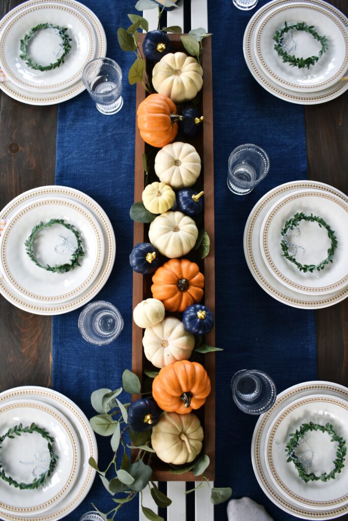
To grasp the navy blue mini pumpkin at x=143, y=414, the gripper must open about 66 millimeters.
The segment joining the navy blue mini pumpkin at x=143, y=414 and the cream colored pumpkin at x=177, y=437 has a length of 81 millimeters.
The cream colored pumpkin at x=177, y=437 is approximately 108 millimeters in width.
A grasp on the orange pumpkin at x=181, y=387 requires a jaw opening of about 111 millimeters.
